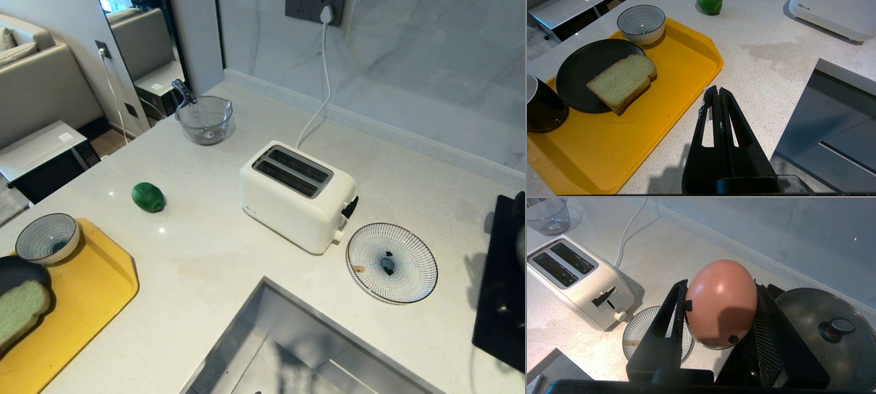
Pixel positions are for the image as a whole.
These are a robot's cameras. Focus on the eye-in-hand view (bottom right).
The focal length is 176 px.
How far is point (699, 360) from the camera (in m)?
0.46
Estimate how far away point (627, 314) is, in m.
0.52
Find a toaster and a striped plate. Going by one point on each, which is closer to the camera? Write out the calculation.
Toaster: at (579, 279), depth ~ 37.9 cm
Striped plate: at (636, 334), depth ~ 47.6 cm
Compare the depths: 37.9 < 47.6
Closer: toaster
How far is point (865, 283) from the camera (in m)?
0.49
